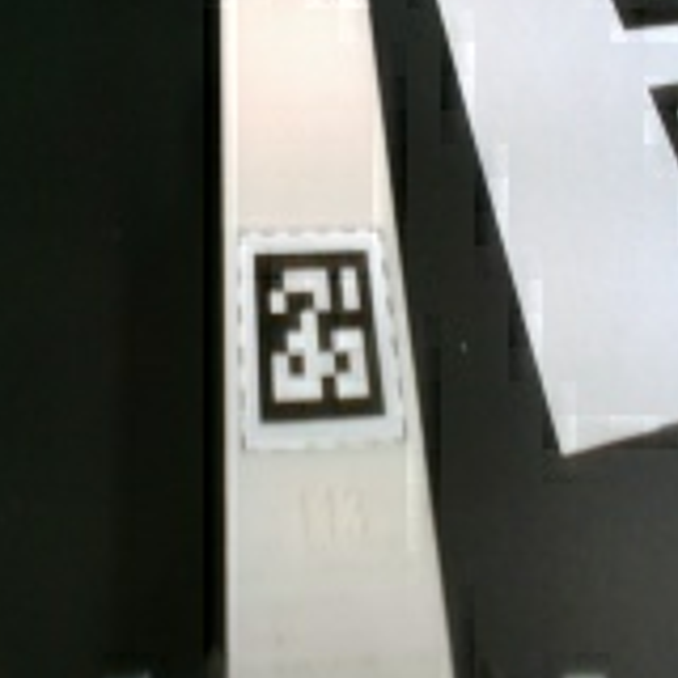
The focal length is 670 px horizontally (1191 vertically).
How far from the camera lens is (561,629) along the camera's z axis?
0.128 meters

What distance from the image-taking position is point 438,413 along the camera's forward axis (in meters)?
0.143

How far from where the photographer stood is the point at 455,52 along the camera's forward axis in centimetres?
18.7

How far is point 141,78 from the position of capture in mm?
173

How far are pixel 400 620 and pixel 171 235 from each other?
0.280 feet

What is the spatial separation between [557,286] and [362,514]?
7.9 cm

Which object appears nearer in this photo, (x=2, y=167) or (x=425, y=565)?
(x=425, y=565)

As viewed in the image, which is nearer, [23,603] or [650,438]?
[23,603]

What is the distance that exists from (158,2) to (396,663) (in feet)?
0.441

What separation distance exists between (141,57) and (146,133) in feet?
0.056

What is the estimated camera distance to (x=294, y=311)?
0.365 ft

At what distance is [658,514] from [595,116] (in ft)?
0.224

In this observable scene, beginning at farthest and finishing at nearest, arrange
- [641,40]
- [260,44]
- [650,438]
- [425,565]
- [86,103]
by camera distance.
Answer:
[641,40] > [86,103] > [650,438] > [260,44] > [425,565]

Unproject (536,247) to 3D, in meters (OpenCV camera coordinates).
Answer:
(0.047, -0.012, 0.163)

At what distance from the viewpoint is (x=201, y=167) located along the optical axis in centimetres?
16.4

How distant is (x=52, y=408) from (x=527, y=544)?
9.7 centimetres

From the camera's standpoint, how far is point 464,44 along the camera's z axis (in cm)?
18.8

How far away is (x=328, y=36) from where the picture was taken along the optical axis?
11.9cm

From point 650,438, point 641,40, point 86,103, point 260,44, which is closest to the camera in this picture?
point 260,44

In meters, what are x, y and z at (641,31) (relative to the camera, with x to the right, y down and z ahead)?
(0.086, -0.049, 0.197)

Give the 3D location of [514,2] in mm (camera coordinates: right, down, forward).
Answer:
(50, -54, 197)

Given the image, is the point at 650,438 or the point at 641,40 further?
the point at 641,40

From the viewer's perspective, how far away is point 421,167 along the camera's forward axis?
17.0cm
